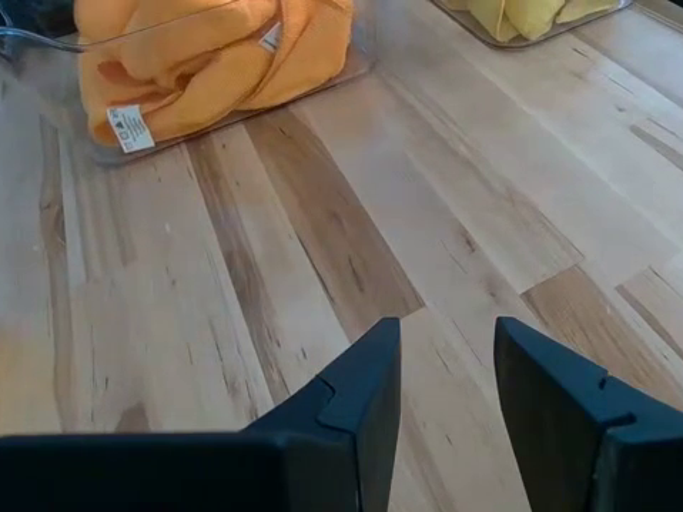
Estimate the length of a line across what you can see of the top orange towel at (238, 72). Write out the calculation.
True span ~ 17.3 cm
Opposite edges: (80, 72), (338, 72)
Apparent span = 338 - 80 = 258 px
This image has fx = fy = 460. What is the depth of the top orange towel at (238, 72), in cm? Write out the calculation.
Distance from the camera = focal length * true span / apparent span = 460 * 17.3 / 258 = 30.8 cm
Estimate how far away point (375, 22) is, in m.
0.42
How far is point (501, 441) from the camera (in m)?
0.20
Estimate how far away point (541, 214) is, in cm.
27.2
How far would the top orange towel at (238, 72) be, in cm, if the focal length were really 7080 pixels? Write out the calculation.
Distance from the camera = focal length * true span / apparent span = 7080 * 17.3 / 258 = 474.7 cm
